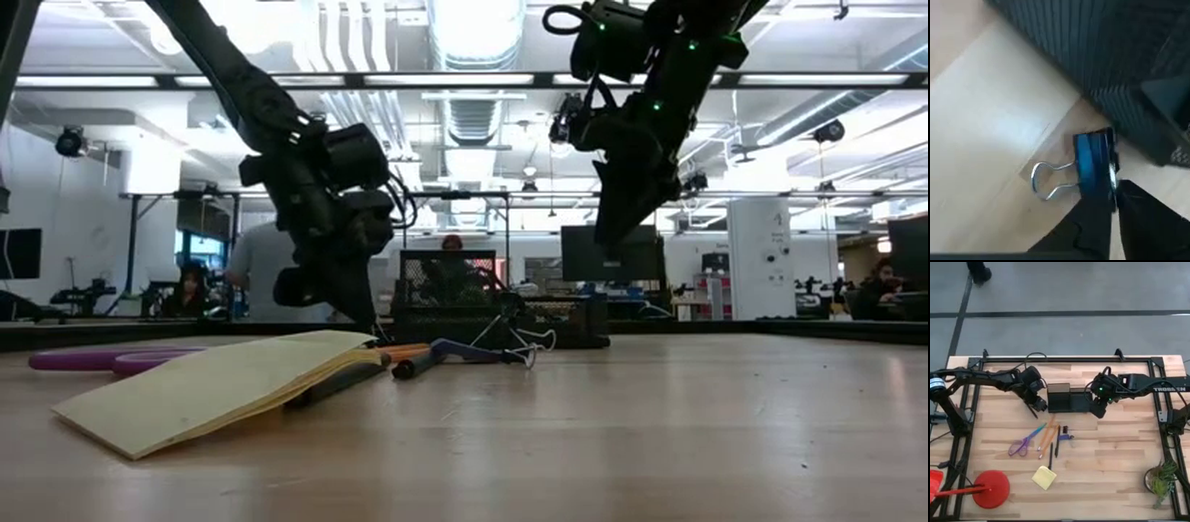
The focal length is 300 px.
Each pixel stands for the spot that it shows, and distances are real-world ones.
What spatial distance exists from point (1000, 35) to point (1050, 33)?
21mm

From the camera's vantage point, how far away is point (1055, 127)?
0.122m

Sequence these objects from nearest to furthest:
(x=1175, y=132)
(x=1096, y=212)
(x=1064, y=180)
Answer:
1. (x=1096, y=212)
2. (x=1175, y=132)
3. (x=1064, y=180)

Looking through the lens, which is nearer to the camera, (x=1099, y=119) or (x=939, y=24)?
(x=939, y=24)

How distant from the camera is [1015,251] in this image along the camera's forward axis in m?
0.119

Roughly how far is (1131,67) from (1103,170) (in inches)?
1.79

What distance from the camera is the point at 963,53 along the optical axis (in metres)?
0.109

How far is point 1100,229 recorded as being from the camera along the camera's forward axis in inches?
2.60

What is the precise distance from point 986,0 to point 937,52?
0.027m

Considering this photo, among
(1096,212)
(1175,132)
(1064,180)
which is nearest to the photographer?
(1096,212)

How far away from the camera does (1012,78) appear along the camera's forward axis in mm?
116

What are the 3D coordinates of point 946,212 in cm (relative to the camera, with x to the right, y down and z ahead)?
(-4.0, 2.9, 10.7)

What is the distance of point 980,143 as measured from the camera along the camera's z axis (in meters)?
0.111

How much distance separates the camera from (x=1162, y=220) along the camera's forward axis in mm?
70

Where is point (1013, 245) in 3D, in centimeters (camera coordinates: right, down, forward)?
(-1.8, 4.5, 11.6)

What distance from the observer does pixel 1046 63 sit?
12.1 centimetres

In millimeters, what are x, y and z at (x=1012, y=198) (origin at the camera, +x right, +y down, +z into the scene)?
(-18, 27, 116)

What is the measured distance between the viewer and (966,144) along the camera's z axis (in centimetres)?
10.9

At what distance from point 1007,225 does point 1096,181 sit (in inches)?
1.54

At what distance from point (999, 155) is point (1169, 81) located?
0.292 feet

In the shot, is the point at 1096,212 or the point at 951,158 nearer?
the point at 1096,212
